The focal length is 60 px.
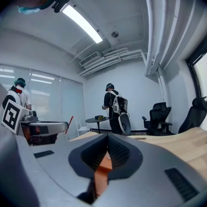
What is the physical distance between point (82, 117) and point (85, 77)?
6.499ft

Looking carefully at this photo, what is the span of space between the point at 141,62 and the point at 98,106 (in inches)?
96.34

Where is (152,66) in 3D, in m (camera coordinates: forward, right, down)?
(1.218, 1.321, -1.018)

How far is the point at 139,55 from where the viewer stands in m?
1.570

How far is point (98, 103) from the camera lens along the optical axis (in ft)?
8.354

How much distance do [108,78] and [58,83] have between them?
1.942 meters

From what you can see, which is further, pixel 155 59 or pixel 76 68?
pixel 76 68

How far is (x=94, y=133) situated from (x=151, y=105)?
1.905m

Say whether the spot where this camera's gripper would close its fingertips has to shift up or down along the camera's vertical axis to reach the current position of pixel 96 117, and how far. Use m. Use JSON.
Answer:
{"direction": "down", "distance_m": 0.417}

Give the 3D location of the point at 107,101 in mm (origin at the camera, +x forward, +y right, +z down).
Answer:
(1336, 93, -49)

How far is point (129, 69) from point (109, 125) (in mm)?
2355

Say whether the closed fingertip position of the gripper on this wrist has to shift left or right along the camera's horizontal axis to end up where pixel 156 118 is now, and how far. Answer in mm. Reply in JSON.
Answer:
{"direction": "right", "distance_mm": 1134}

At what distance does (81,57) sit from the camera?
228.9 cm

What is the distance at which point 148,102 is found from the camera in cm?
169.5

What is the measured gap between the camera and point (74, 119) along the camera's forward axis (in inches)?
89.72

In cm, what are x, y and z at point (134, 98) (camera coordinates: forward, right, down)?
(193.4, 103.9, -18.8)

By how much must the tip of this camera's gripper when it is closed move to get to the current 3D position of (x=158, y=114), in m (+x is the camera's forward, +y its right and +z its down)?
(0.875, 1.128, 0.180)

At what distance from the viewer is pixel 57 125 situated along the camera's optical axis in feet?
0.440

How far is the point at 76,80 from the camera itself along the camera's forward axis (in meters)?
2.529

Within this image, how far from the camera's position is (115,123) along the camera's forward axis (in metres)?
1.298

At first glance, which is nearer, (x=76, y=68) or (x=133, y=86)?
(x=133, y=86)

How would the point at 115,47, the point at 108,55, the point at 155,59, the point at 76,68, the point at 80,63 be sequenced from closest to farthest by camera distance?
1. the point at 155,59
2. the point at 115,47
3. the point at 108,55
4. the point at 80,63
5. the point at 76,68

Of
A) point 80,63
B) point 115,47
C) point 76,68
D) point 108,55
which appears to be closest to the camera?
point 115,47

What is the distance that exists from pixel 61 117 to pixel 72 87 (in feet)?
4.104

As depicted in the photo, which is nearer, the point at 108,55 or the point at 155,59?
the point at 155,59

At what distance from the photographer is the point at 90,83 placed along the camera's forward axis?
9.296 feet

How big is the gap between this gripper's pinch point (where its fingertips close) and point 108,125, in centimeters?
249.8
